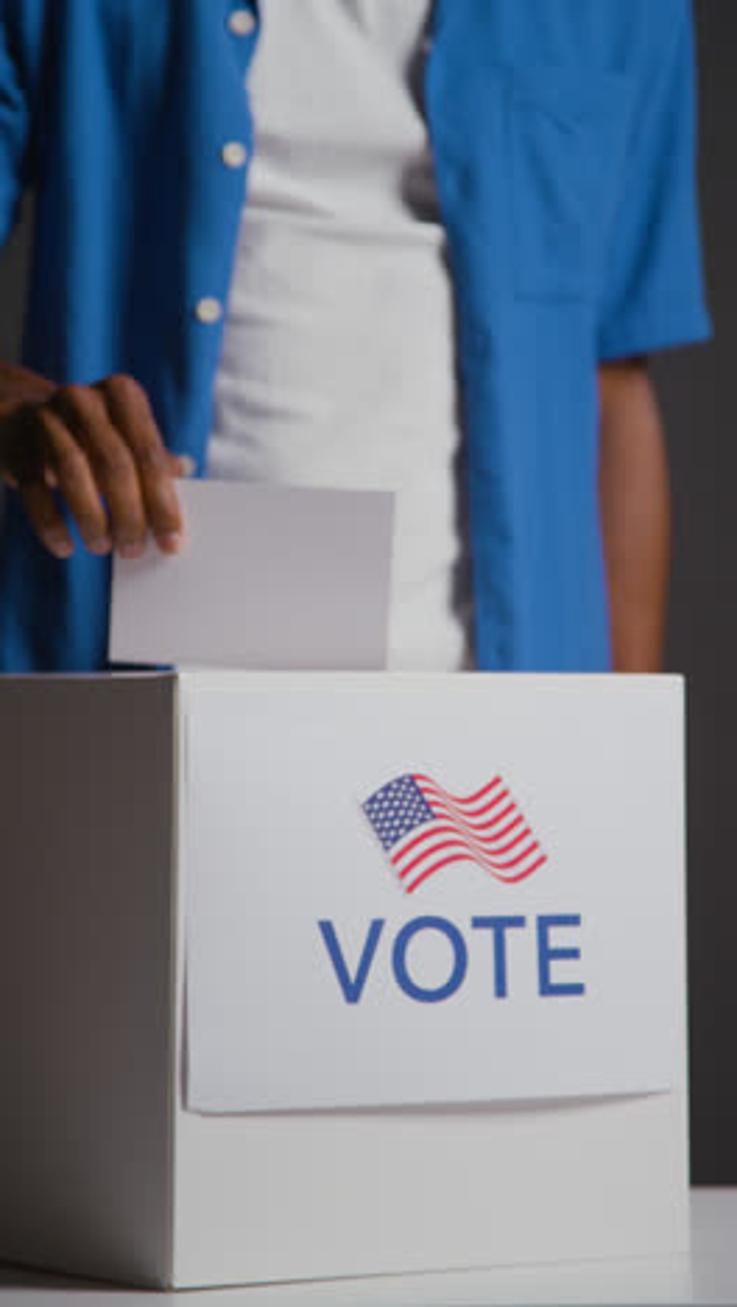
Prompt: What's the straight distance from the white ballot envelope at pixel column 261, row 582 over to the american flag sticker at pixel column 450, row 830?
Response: 0.14 m.

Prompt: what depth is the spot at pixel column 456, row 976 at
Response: 1.29 m.

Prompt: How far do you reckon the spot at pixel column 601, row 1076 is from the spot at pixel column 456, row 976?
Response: 0.09 m.

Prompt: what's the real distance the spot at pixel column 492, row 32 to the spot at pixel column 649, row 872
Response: 0.67 m.

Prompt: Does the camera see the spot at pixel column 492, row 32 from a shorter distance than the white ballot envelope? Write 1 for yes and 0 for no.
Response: 0

